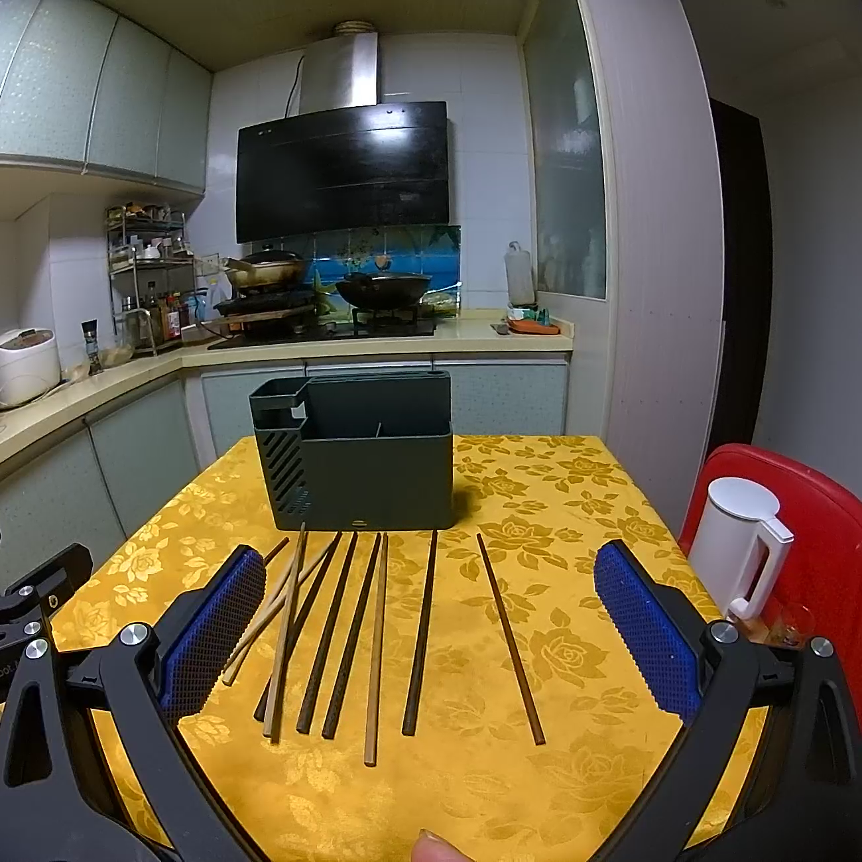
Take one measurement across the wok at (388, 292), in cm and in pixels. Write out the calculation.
Physical size: about 28.6 cm
Edge pixels: (338, 292), (426, 292)
Size in the image = 426 - 338 = 88 px
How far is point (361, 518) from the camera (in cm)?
44.5
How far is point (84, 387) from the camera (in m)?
0.830
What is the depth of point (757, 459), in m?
0.585
